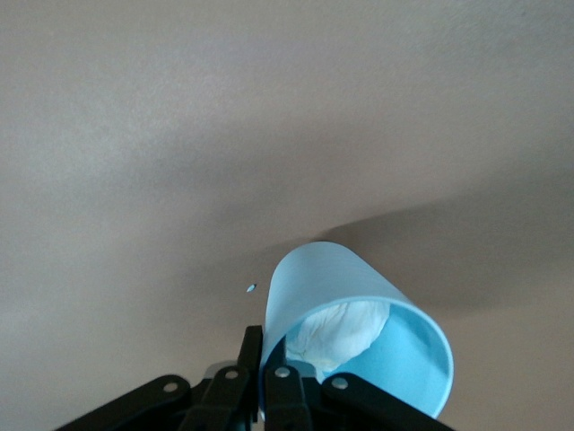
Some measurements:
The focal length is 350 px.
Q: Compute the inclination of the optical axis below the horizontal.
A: 64 deg.
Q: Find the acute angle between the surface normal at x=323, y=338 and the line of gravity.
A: 29 deg.
